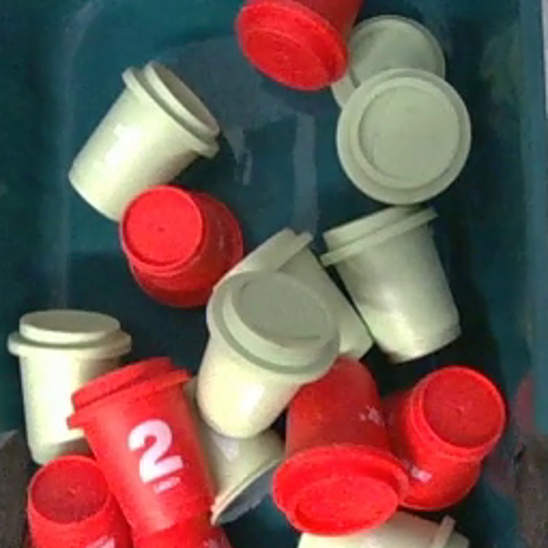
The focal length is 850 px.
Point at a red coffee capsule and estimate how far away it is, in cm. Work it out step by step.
Location: (342, 476)
Opposite edges: (277, 470), (384, 432)
Size in pixels = √((384 − 277)² + (470 − 432)²) = 114 px
Real size ≈ 3.0 cm
Distance from the camera = focal length × real size ÷ size in pixels = 850 × 3.0 ÷ 114 = 22.4 cm
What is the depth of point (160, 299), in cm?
26.8
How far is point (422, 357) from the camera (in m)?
0.26
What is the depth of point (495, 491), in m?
0.24
